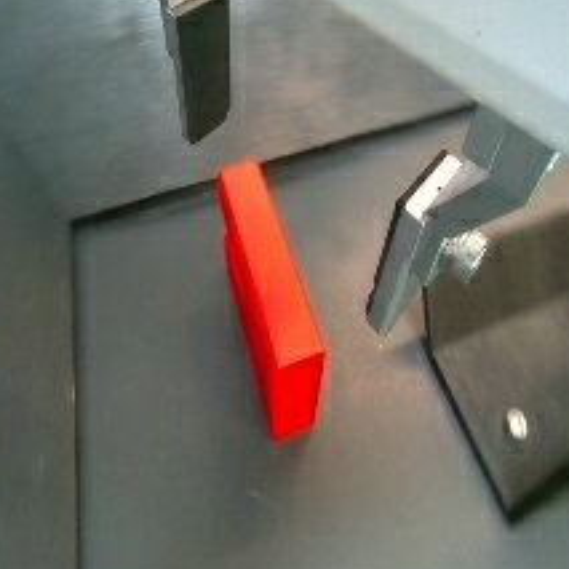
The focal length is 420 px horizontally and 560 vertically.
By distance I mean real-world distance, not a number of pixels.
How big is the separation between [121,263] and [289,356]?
15.6cm

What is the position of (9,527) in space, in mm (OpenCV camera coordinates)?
(-119, 79, 173)

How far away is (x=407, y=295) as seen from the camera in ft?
0.40

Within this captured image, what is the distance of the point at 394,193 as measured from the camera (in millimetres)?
321

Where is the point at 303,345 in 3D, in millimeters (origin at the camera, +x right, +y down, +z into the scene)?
(8, 20, 185)

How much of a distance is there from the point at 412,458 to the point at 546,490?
0.213 ft

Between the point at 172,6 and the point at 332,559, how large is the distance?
193mm

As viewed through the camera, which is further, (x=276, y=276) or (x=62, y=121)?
(x=62, y=121)

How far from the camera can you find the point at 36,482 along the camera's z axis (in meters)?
0.19

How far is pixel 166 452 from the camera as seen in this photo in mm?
224

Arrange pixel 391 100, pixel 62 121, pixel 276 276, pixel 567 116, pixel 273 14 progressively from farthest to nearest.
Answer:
1. pixel 391 100
2. pixel 273 14
3. pixel 62 121
4. pixel 276 276
5. pixel 567 116

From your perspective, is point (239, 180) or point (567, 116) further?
point (239, 180)

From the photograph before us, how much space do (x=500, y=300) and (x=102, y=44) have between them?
0.29 meters

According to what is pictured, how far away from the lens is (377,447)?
23.0cm

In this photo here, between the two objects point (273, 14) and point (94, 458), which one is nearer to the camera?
point (94, 458)

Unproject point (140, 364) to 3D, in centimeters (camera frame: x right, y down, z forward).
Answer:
(-8.7, 3.6, 24.7)

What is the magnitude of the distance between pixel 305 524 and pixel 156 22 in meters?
0.26

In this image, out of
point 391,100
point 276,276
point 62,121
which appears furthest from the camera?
point 391,100

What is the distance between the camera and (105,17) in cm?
28.1

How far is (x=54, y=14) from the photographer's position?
0.892 ft

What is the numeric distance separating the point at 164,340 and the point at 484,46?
225 mm

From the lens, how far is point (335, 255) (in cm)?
29.2

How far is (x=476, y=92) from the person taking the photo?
0.07m
